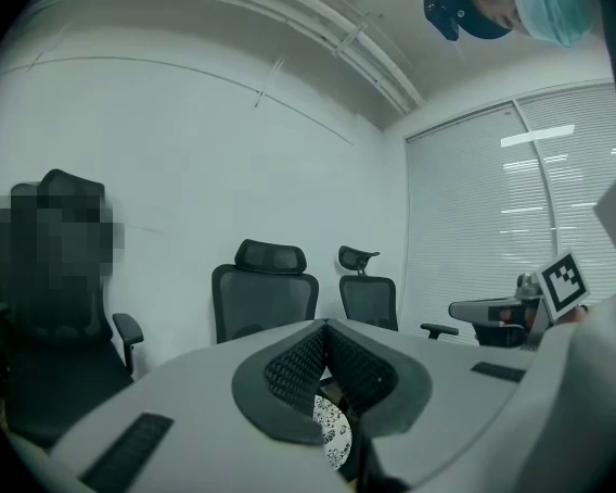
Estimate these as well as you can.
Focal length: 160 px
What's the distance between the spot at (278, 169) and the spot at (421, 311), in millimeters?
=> Around 1421 mm
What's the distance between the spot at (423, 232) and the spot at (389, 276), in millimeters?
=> Around 456 mm
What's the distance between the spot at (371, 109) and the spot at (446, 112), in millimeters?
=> Around 864 mm
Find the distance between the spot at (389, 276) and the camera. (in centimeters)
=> Around 128.9 cm
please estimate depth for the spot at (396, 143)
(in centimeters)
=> Around 136.7 cm
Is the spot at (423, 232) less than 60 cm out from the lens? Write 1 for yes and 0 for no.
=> 0
